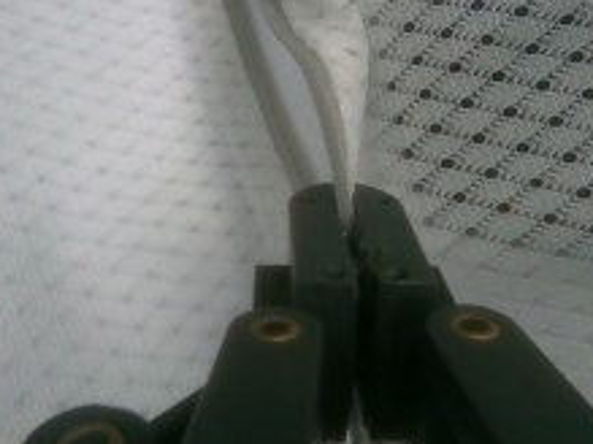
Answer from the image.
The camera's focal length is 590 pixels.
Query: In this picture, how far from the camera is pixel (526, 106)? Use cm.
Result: 13.9
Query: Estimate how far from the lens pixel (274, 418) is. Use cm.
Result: 5.8
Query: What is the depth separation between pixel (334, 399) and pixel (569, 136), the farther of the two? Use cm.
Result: 5.8
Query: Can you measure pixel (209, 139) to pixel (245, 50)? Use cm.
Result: 2.7
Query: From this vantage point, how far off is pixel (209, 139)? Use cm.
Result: 14.5
